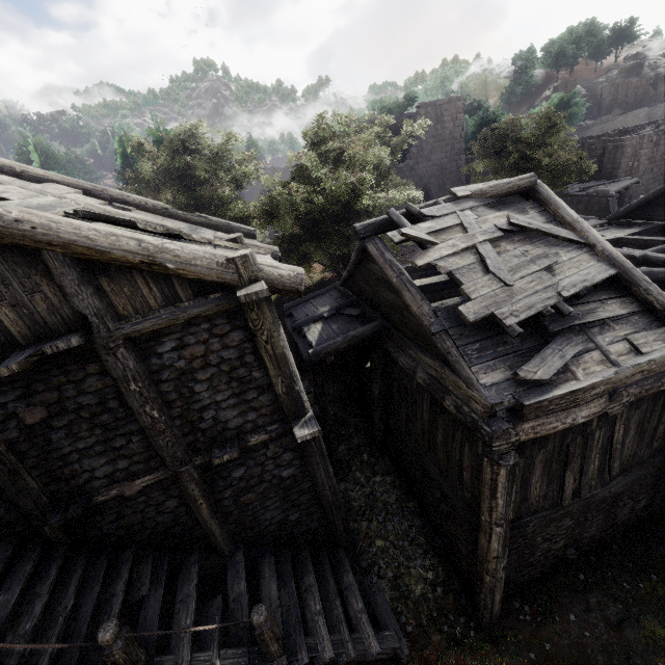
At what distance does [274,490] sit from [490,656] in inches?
224

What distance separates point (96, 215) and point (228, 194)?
45.1 ft

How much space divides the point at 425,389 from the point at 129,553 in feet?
23.1

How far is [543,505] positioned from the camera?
22.7 feet

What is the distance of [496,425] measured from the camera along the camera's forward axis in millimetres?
5840

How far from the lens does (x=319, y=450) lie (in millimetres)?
7293

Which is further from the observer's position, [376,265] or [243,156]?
[243,156]

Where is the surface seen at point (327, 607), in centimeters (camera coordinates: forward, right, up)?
(742, -10, -613)

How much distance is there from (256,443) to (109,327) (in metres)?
3.39

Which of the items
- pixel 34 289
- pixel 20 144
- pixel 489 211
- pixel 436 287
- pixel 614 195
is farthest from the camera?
pixel 20 144

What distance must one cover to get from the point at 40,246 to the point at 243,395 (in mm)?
3809

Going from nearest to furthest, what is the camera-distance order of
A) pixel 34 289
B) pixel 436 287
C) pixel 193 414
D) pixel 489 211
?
pixel 34 289 < pixel 193 414 < pixel 489 211 < pixel 436 287

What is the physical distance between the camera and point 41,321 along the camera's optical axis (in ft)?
16.5

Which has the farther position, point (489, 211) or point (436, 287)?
point (436, 287)

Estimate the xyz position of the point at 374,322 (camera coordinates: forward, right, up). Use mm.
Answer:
(9852, 1247, 292)

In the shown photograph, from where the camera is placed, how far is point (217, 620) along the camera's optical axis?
20.5 feet

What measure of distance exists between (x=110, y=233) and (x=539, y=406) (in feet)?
24.7

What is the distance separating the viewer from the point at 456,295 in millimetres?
12281

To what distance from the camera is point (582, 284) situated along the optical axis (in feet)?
23.0

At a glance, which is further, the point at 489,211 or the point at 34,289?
the point at 489,211

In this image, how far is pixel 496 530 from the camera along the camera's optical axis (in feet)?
20.7

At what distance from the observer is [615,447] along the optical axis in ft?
22.5

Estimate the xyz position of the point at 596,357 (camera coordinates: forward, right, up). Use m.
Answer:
(6.48, 5.15, -0.50)
